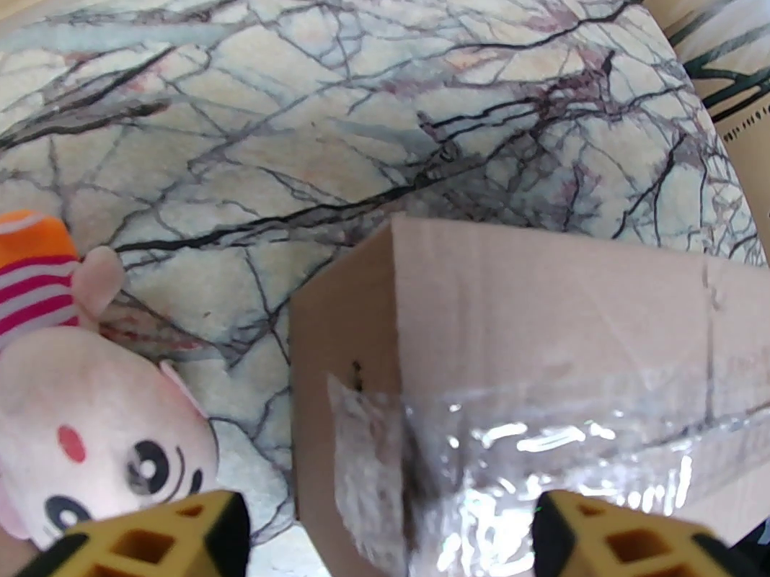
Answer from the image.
I'd like to know the vertical offset, gripper frame, from my fingers' line to the taped cardboard box @ (432, 309).
Up: 23 millimeters

Please say if the taped cardboard box @ (432, 309) is on the left or right of the tool.
Right

How far is the taped cardboard box @ (432, 309) beyond where the jaws currently end, along the gripper axis?
38 millimeters

